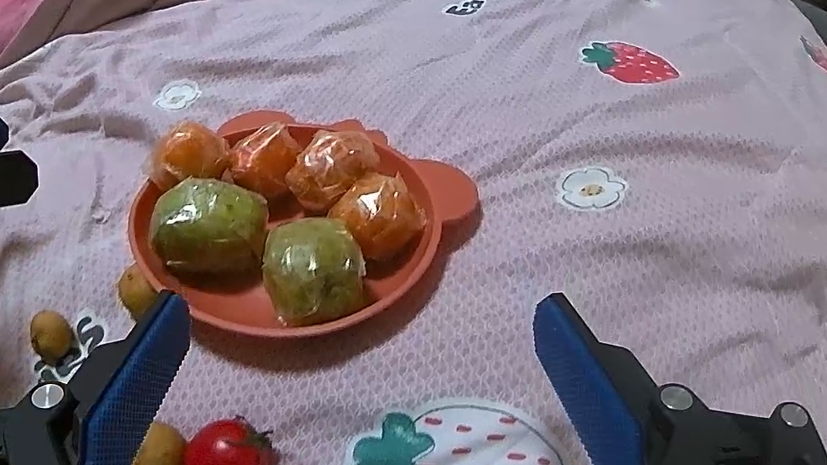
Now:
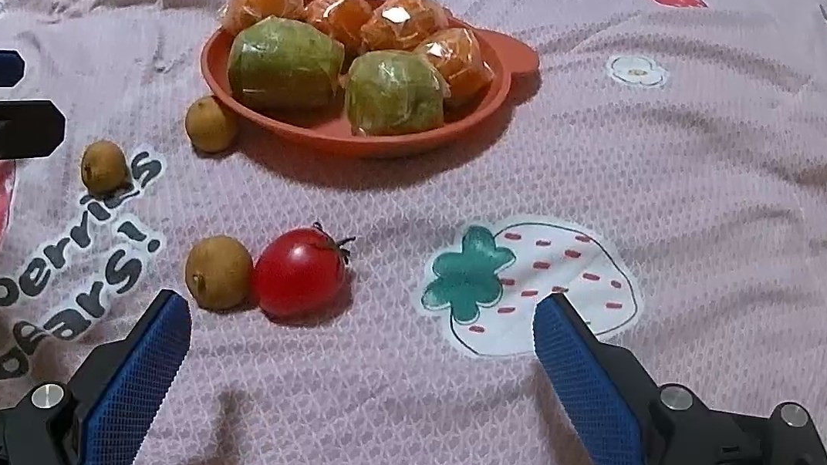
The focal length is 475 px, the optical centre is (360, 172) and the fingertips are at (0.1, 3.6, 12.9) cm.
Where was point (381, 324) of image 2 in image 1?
out of view
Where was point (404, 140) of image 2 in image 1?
[318, 331]
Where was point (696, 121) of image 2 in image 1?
[654, 248]
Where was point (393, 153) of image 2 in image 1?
[311, 337]
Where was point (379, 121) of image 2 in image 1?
[291, 312]
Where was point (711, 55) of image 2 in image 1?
[679, 148]
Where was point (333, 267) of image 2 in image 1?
[254, 460]
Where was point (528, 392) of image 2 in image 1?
out of view
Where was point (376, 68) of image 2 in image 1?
[283, 255]
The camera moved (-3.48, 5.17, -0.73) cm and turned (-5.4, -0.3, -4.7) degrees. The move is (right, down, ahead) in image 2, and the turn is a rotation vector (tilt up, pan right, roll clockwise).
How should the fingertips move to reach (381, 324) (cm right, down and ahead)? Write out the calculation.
Match in image 1: out of view, so can't triangulate
Depth by eye ≈ 15.0 cm
Right of the camera ≈ 0.7 cm
Down from the camera ≈ 5.0 cm
Offset = (right, down, depth) - fingertips = (0.7, 5.0, 15.0) - (0.1, 3.6, 12.9) = (0.6, 1.4, 2.1) cm
Between the fingers? no
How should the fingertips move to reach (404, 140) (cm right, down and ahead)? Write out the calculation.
Match in image 1: (318, 331)
Lens distortion: small
Corrected for the turn = (318, 331) rotated by (5.4, 0.3, 4.7) degrees = (311, 279)
Disparity in y = 279 - 140 = 139 px
Pixels from centre = 279 - 172 = 107 px
Depth = (focal length * move down - pixels from centre * move ahead) / disparity = (475 * 5.17 - 107 * (-0.73)) / 139 = (2455.75 - (-78.11)) / 139 = 2533.86 / 139 = 18.2 cm
Right of the camera = (x - centre x) * depth / focal length = (404 - 360) * 18.2 / 475 = 1.7 cm
Down from the camera = (y - centre y) * depth / focal length = (140 - 172) * 18.2 / 475 = -1.2 cm
Offset = (right, down, depth) - fingertips = (1.7, -1.2, 18.2) - (0.1, 3.6, 12.9) = (1.6, -4.8, 5.3) cm
Between the fingers? no
